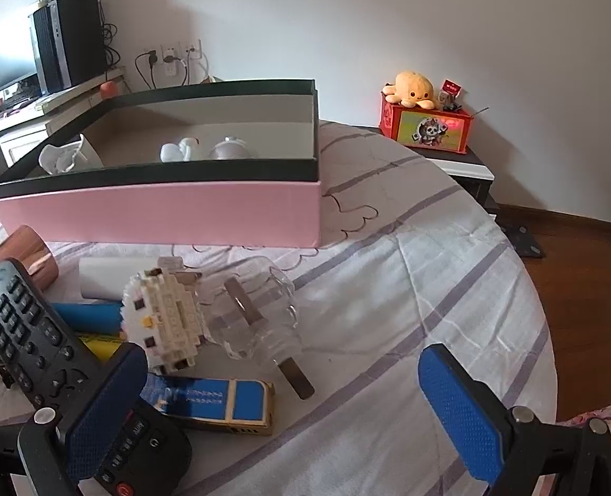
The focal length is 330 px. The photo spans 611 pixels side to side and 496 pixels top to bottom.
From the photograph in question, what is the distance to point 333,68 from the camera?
1125 mm

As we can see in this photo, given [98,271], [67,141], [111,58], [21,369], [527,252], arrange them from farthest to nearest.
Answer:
[527,252], [111,58], [67,141], [98,271], [21,369]

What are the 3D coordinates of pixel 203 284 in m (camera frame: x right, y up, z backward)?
(-0.057, -0.020, -0.173)

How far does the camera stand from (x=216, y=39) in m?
1.045

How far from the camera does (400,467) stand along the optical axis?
10.0 cm

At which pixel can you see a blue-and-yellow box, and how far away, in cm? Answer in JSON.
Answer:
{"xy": [229, 403], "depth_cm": 11.0}

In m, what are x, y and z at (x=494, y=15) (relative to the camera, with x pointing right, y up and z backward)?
(0.797, 0.946, -0.900)

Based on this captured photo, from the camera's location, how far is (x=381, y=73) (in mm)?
1128

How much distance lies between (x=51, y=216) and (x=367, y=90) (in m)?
1.241

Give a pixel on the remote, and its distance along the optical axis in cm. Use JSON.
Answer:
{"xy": [39, 342], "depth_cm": 10.1}

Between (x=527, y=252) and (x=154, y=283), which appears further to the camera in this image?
(x=527, y=252)

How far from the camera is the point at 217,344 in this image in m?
0.143

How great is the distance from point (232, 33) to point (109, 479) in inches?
52.66

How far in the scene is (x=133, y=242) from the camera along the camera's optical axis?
0.665ft

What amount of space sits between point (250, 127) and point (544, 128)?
153.8cm

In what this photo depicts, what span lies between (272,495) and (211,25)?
1.367 metres

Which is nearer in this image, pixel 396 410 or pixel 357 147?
pixel 396 410

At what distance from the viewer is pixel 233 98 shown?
353 mm

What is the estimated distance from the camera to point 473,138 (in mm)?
1264

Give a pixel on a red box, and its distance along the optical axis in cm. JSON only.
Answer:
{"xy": [424, 116], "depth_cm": 102.7}
